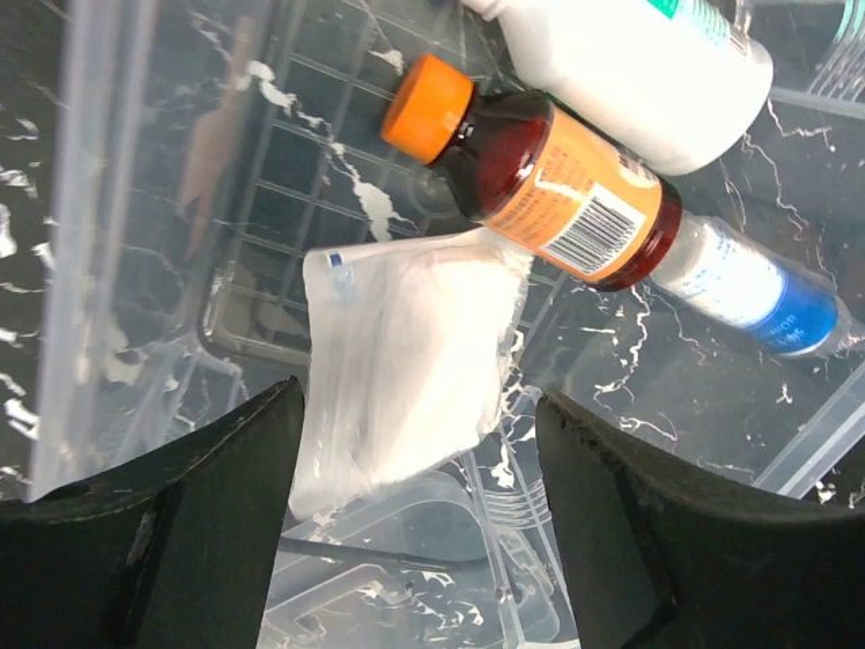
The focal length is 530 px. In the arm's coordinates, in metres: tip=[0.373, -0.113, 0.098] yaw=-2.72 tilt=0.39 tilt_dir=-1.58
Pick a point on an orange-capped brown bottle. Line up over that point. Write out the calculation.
Orange-capped brown bottle: at (554, 189)
Going straight down, the gripper lands at: (404, 347)
Gap right in the image ≈ 0.049 m
Gap up in the image ≈ 0.047 m
Image right, in the arm's axes = (cos(yaw), sin(yaw)) = (cos(-2.72), sin(-2.72)) = (-0.912, -0.409)
Image up, in the arm's axes = (-sin(yaw), cos(yaw)) = (0.409, -0.912)
Move = gap right × image right + gap up × image up = 0.049 × (-0.912, -0.409) + 0.047 × (0.409, -0.912) = (-0.025, -0.063) m
Goal = tip + move = (0.373, -0.113) + (-0.025, -0.063) = (0.348, -0.176) m
Distance to move = √((-0.025)² + (-0.063)²) = 0.068 m
Lined up before moving (within 0.02 m)? 0.068 ≥ 0.02, so no
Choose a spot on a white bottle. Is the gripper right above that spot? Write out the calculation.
White bottle: at (622, 56)
Going straight down, the gripper lands at: (404, 347)
Gap right in the image ≈ 0.064 m
Gap up in the image ≈ 0.083 m
Image right, in the arm's axes = (cos(yaw), sin(yaw)) = (cos(-2.72), sin(-2.72)) = (-0.912, -0.409)
Image up, in the arm's axes = (-sin(yaw), cos(yaw)) = (0.409, -0.912)
Move = gap right × image right + gap up × image up = 0.064 × (-0.912, -0.409) + 0.083 × (0.409, -0.912) = (-0.024, -0.102) m
Goal = tip + move = (0.373, -0.113) + (-0.024, -0.102) = (0.349, -0.215) m
Distance to move = √((-0.024)² + (-0.102)²) = 0.105 m
Lined up (within 0.02 m)? 0.105 ≥ 0.02, so no
